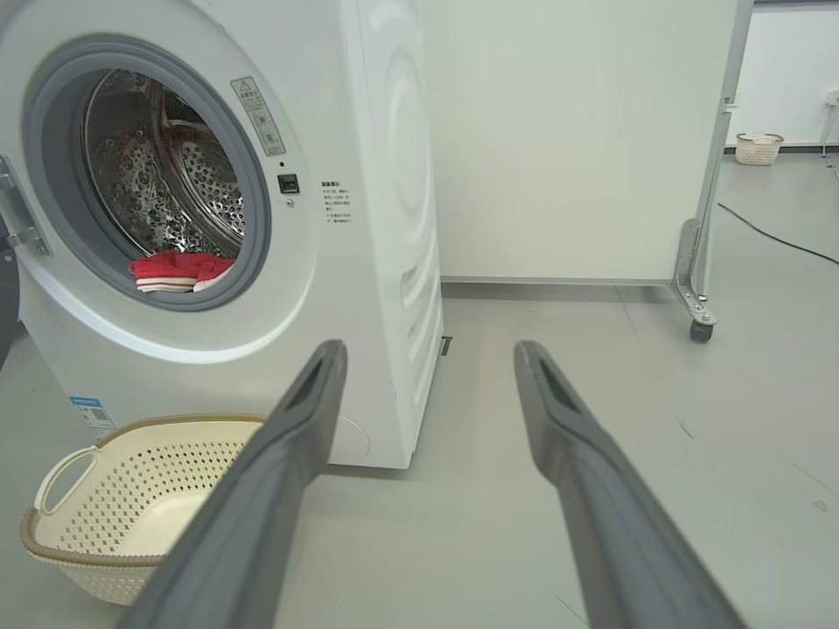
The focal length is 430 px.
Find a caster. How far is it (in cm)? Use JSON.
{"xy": [698, 330], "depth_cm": 96.1}
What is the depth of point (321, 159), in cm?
44.4
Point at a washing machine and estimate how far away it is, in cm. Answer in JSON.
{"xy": [178, 125], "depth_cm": 75.9}
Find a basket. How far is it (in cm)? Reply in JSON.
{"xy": [757, 145], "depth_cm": 234.0}
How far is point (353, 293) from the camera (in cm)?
52.0
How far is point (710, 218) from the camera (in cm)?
98.4
